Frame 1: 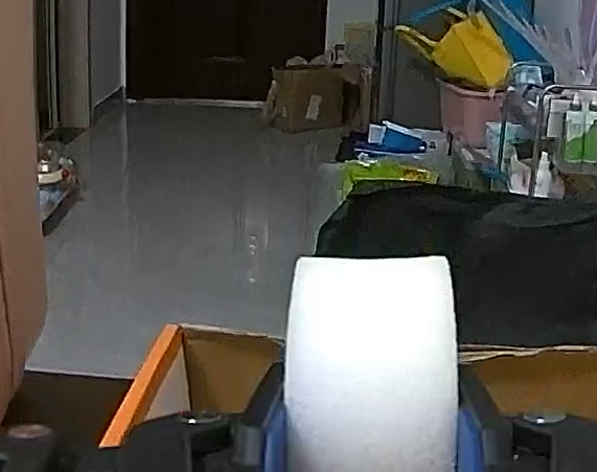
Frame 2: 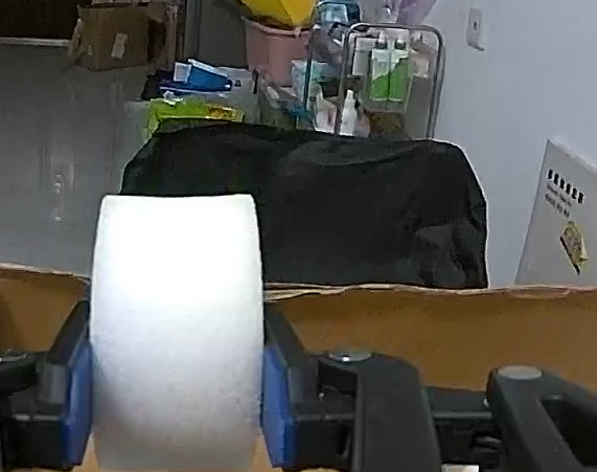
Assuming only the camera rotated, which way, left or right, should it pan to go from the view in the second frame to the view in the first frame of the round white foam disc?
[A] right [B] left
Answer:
B
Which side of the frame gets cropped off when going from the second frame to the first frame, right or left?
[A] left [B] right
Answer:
B
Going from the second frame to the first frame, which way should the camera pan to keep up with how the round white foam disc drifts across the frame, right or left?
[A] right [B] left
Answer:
A
